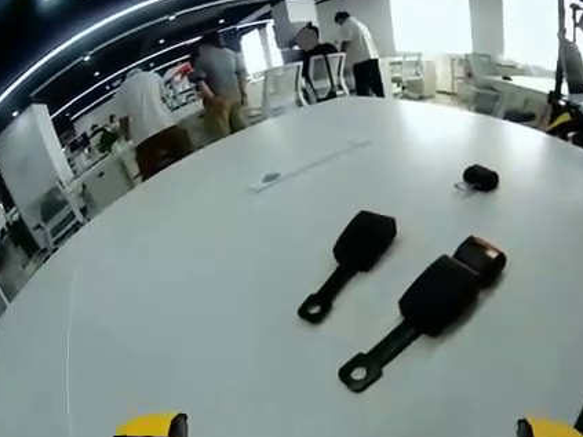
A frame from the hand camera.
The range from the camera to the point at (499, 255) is 24.4 centimeters.
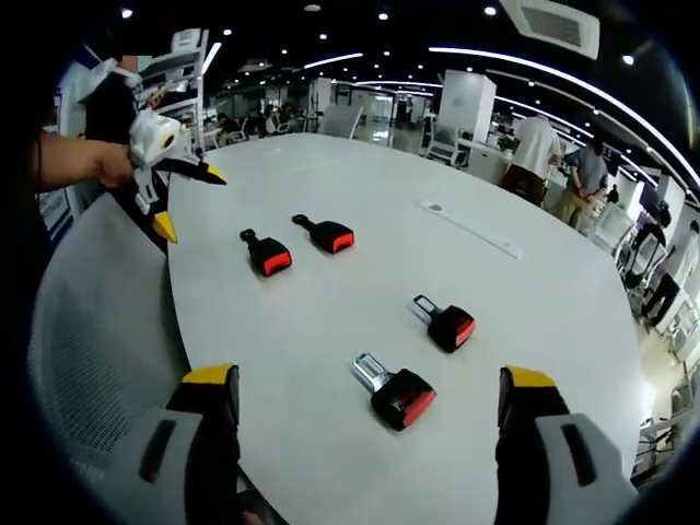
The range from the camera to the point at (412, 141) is 450.8 centimeters.
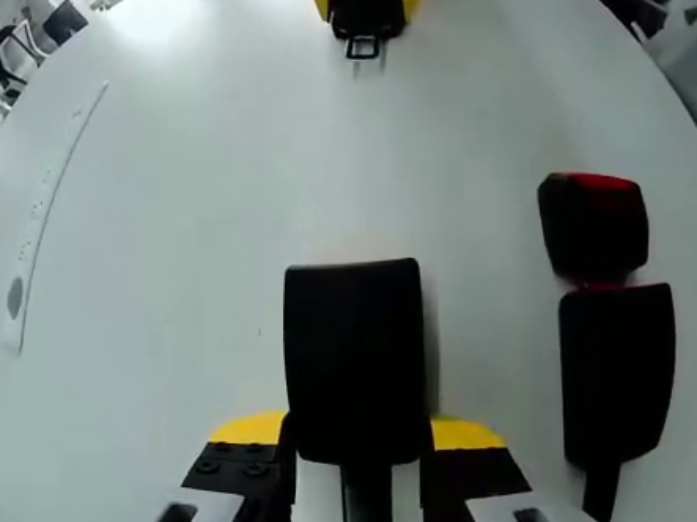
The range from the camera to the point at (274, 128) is 17.8 centimeters.
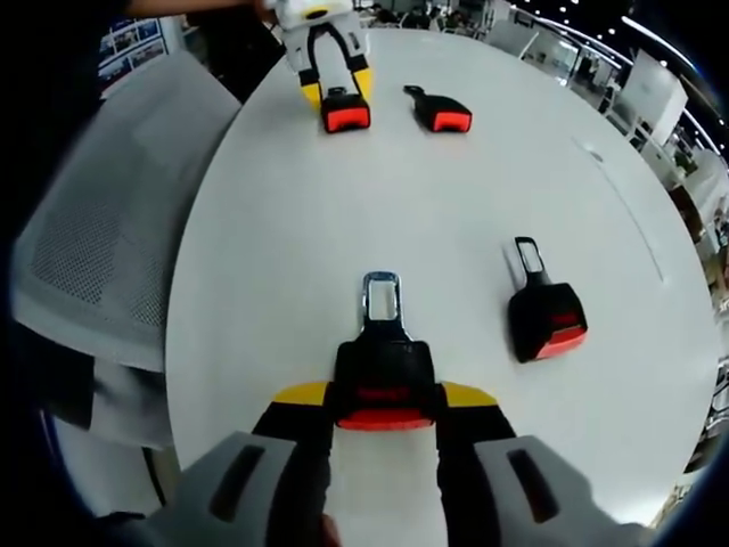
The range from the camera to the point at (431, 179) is 19.4 centimeters.
